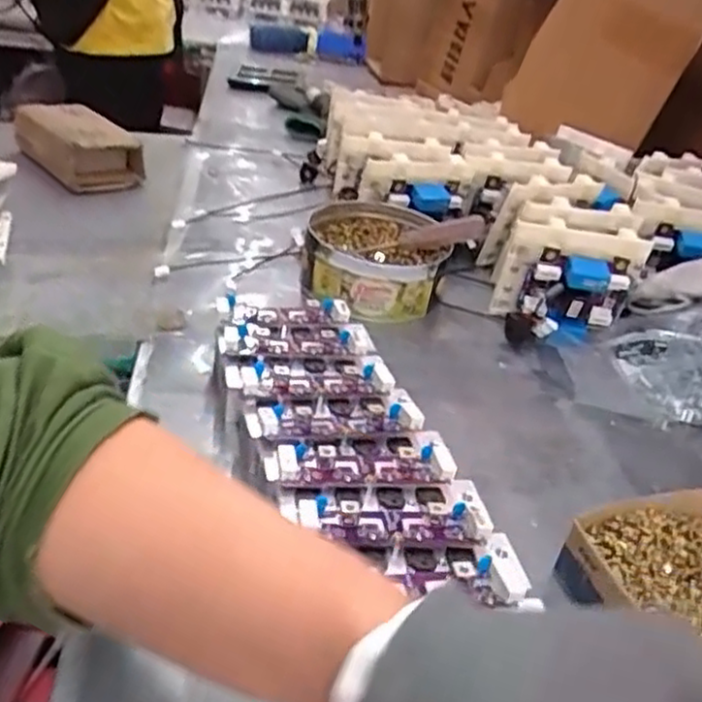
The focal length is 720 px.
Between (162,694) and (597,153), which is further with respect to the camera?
(597,153)

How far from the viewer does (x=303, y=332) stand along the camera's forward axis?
58.3cm

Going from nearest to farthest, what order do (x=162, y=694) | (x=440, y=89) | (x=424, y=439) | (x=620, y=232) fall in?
(x=162, y=694) → (x=424, y=439) → (x=620, y=232) → (x=440, y=89)

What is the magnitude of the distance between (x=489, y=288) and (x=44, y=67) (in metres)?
1.429

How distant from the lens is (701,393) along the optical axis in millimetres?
611

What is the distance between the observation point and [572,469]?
529mm

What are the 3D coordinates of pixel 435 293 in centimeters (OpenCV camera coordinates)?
(8.5, -5.8, 72.1)

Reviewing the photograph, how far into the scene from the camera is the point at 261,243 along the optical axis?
0.812 meters

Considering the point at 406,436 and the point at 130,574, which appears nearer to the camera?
the point at 130,574

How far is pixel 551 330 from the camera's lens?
0.685m

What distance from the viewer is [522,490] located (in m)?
0.511

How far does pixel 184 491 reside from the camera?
0.895 ft

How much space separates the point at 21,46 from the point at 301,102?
885 millimetres

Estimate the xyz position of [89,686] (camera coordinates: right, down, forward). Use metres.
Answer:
(-0.124, 0.160, 0.344)

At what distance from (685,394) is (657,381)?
31mm

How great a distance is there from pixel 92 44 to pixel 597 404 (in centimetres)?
129.8

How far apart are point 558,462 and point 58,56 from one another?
162.0cm

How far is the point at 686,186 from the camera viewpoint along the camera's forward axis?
818 mm

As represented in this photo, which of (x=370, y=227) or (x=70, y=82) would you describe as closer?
(x=370, y=227)

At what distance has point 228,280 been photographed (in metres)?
0.732

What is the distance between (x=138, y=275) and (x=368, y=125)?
1.175 feet

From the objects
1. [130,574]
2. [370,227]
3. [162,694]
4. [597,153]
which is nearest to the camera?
[130,574]

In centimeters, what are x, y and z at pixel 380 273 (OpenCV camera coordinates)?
(2.7, -7.1, 66.2)
